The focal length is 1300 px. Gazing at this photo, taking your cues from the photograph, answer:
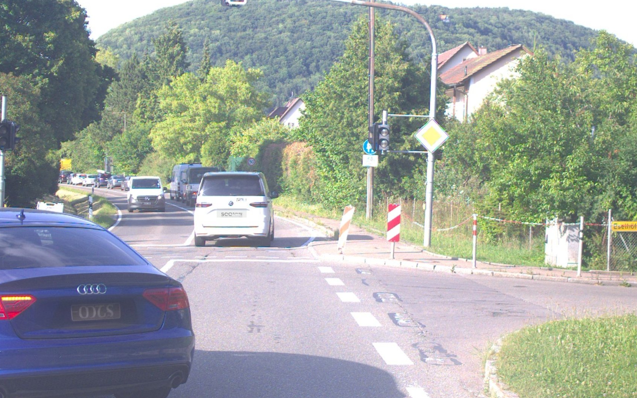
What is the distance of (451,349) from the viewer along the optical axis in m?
12.5

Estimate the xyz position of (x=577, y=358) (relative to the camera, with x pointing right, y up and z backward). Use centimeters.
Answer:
(216, -132, -1085)

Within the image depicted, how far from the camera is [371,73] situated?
5263 cm

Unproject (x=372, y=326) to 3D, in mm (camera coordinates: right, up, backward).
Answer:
(602, -1404, -14365)

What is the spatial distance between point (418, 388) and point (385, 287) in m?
10.2

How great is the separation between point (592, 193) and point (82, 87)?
157 ft

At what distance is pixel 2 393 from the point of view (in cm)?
732

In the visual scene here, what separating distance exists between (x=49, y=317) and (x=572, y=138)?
2045cm

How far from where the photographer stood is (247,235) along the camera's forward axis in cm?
3250

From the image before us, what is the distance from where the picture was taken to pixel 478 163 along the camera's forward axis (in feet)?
155

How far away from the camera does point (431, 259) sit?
2633cm

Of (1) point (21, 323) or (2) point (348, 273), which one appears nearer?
(1) point (21, 323)

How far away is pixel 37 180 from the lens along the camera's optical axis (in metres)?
48.7

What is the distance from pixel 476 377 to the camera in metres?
10.7

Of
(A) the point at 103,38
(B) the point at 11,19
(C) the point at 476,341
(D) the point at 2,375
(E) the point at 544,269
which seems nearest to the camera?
(D) the point at 2,375

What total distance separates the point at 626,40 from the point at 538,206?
406cm

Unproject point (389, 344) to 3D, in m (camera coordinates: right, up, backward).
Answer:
(0.70, -1.41, -12.73)

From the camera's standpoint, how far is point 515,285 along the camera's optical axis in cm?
2263

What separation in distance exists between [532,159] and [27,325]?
825 inches

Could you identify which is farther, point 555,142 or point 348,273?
point 555,142

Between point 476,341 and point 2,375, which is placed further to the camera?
point 476,341

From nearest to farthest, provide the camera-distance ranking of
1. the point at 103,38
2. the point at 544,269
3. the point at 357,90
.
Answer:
1. the point at 544,269
2. the point at 357,90
3. the point at 103,38

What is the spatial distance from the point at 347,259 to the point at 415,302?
31.1ft
